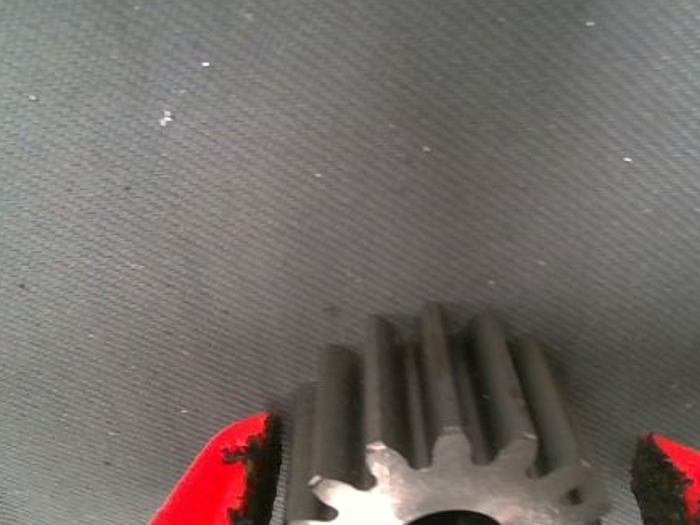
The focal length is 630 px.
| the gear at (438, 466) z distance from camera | 7.0 centimeters |
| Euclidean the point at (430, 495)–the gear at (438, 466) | 0.5 centimeters |
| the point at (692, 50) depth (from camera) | 6.9 centimeters |
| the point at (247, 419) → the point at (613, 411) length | 5.8 centimeters |
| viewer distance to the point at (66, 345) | 8.9 centimeters |
